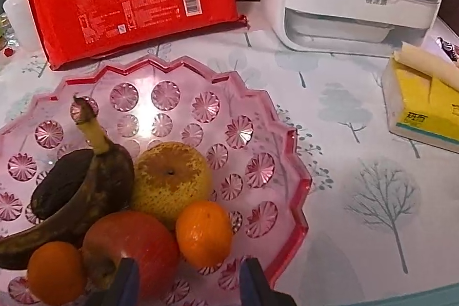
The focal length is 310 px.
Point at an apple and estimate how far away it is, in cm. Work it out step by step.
Position in the image: (120, 235)
Edge pixels: (84, 238), (176, 269)
Span in the image = √((176 − 84)² + (269 − 238)²) = 97 px
Actual span ≈ 6.3 cm
Distance from the camera = focal length × actual span ÷ span in the image = 310 × 6.3 ÷ 97 = 20.1 cm
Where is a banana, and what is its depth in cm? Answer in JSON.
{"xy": [106, 189], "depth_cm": 20.6}
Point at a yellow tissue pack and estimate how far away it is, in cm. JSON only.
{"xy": [425, 110], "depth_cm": 26.0}
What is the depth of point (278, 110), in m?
0.336
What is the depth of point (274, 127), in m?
0.241
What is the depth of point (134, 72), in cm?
29.8
